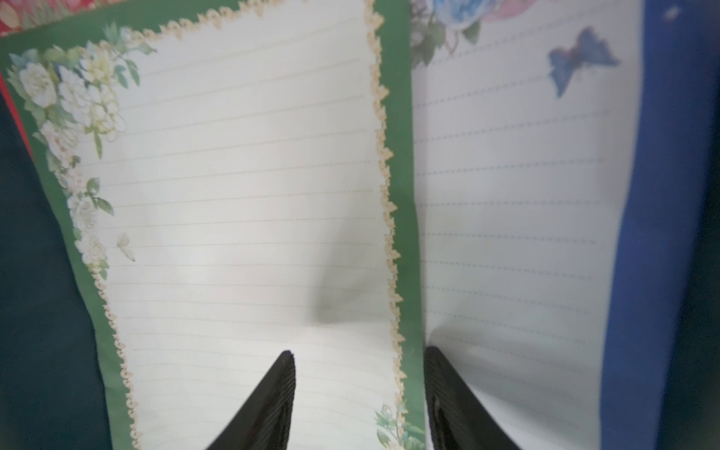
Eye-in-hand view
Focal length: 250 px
Input: Which side would I find the green-bordered sheet seen at [241, 218] on relative to my fingers, left or right?
Output: left
Input: How far does the blue-bordered sheet seen at [515, 218] sit from the gripper fingertips in centimeters?
Output: 7.2 cm
Input: How far ahead, along the approach direction, is the green-bordered sheet seen at [241, 218] from the gripper fingers in centimeters?
Output: 2.5 cm
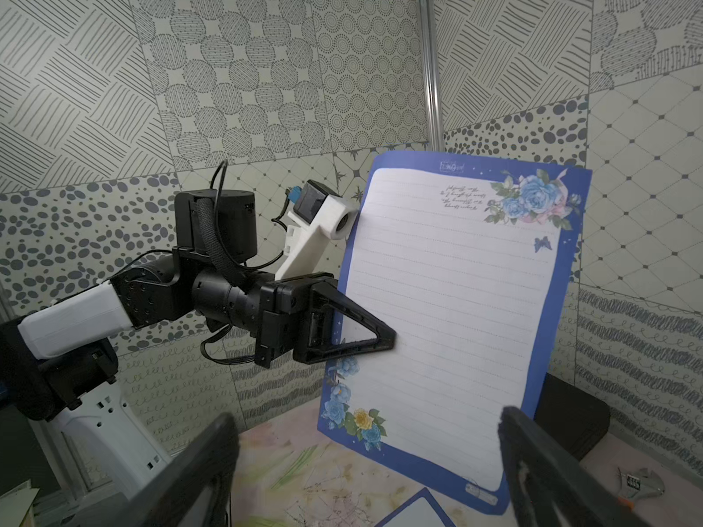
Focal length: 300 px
Input: Which side would I find the thin blue-bordered stationery paper sheet seen at [448, 310] on relative to my fingers, left or right?
Output: right
Input: How far ahead, along the approach direction, is the thin blue-bordered stationery paper sheet seen at [448, 310] from the gripper fingers in centimeters?
Output: 12.7 cm
